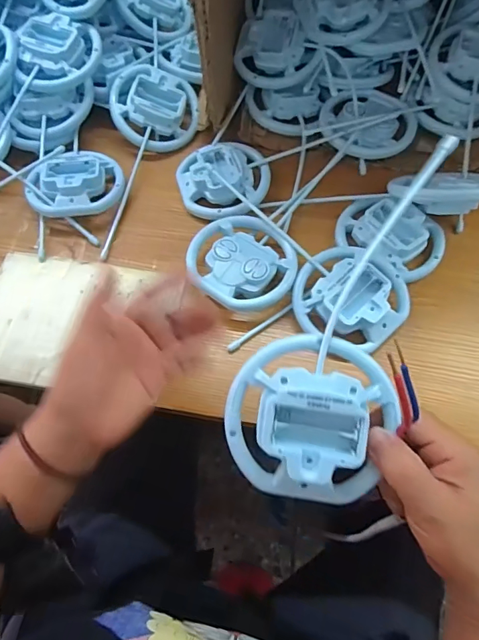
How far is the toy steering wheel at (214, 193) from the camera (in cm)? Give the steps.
Edge pixels: (176, 181), (270, 181)
Actual size ≈ 10.3 cm
Size in the image = 270 - 176 = 94 px
Focal length ≈ 440 px
Depth = focal length × actual size / size in the image = 440 × 10.3 / 94 = 48.2 cm
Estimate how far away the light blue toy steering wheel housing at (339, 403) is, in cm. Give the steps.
Edge pixels: (441, 139), (371, 489)
Actual size ≈ 21.6 cm
Size in the image = √((441 - 371)² + (489 - 139)²) = 357 px
Depth = focal length × actual size / size in the image = 440 × 21.6 / 357 = 26.6 cm
